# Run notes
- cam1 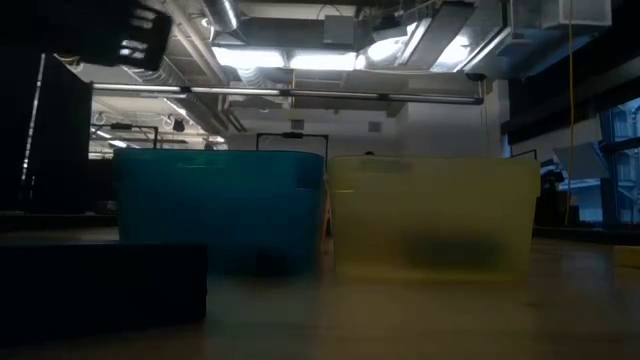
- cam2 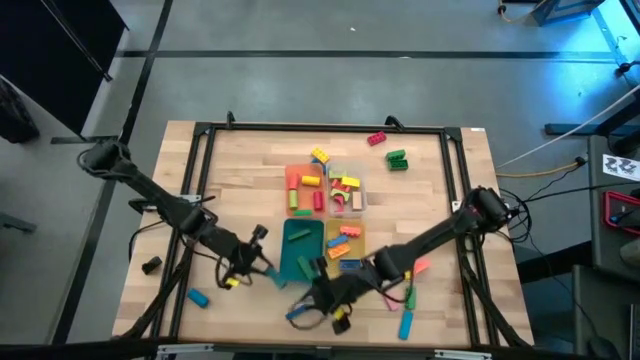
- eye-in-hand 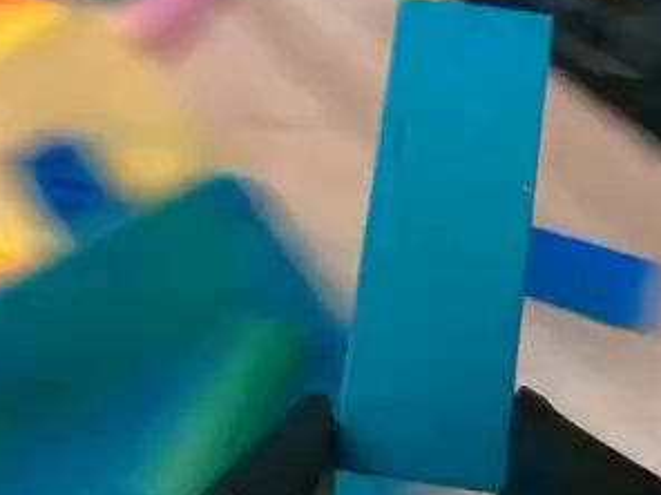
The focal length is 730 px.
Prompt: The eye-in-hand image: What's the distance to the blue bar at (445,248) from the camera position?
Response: 9.8 cm

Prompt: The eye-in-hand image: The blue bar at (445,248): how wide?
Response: 2.2 cm

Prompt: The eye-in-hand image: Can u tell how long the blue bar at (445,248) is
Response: 6.7 cm

